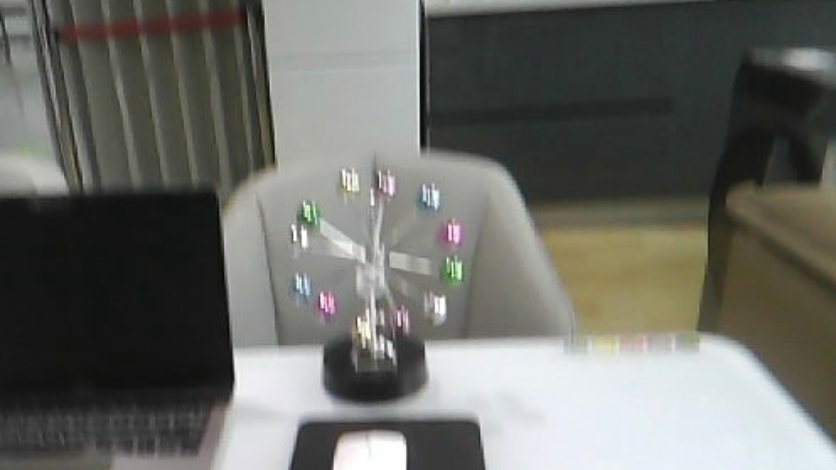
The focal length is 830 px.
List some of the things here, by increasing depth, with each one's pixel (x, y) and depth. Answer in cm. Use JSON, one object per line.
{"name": "colorful ball ornament stand", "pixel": [381, 357], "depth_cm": 80.1}
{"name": "white chair", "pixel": [513, 287], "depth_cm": 95.8}

